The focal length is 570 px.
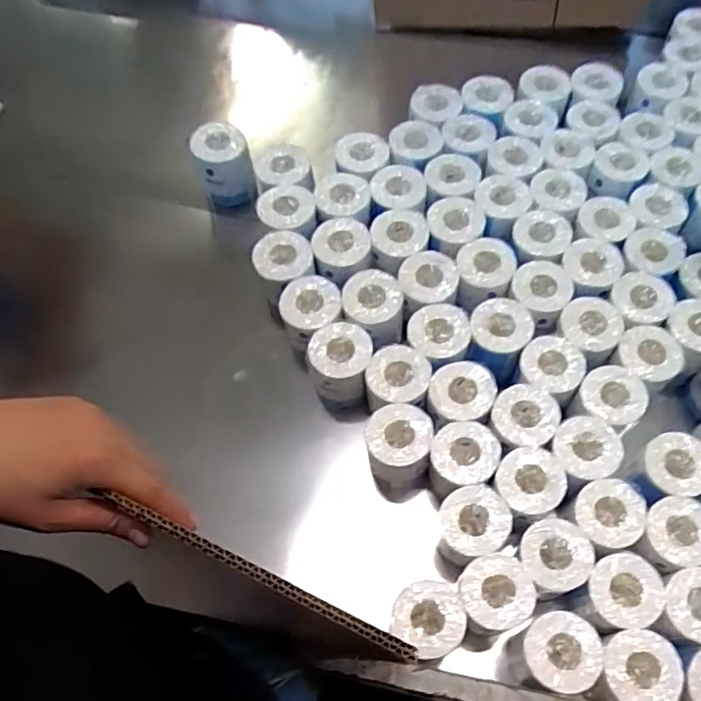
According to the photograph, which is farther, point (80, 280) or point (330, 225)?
point (80, 280)

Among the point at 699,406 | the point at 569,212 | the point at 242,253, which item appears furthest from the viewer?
the point at 242,253

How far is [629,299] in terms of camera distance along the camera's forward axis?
90.9cm

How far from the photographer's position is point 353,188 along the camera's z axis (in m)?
1.060

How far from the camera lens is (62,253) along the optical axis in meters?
1.327

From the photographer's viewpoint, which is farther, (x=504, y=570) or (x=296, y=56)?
(x=296, y=56)

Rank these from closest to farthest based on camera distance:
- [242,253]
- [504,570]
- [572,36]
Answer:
1. [504,570]
2. [242,253]
3. [572,36]

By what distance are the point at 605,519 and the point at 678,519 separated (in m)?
0.102

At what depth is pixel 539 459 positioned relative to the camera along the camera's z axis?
77.6 cm

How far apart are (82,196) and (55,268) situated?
162 mm

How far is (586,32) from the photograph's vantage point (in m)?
1.463

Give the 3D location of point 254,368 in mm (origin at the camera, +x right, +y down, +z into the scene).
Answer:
(-163, 42, 1029)

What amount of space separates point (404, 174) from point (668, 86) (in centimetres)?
58.6

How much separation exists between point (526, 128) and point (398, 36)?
0.592m

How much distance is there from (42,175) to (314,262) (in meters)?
0.730

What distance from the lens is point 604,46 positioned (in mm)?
1471

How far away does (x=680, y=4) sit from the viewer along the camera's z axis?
1395mm

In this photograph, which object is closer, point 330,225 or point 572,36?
point 330,225

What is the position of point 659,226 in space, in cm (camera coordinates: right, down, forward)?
(53.6, -20.6, 99.1)

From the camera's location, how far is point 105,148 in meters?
1.357

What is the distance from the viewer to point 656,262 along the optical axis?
95.2 centimetres

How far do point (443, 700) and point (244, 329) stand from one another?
28.17 inches

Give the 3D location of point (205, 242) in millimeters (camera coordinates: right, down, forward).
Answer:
(-282, -199, 1225)
